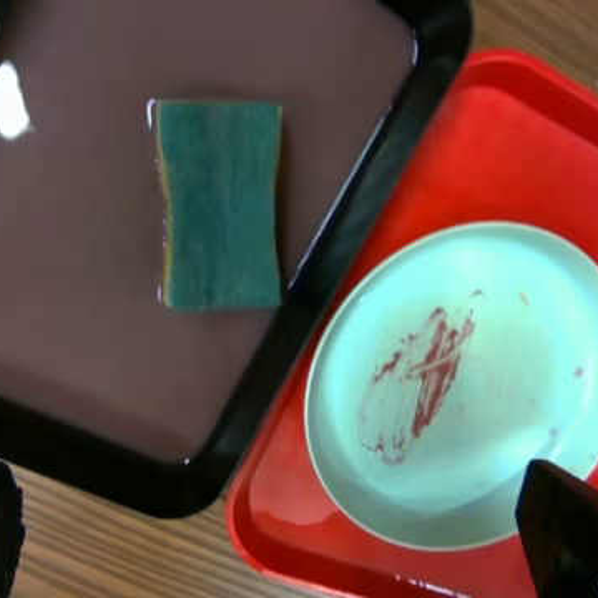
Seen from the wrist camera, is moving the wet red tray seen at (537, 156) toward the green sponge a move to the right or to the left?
Left.
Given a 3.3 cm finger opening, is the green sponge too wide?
Yep.
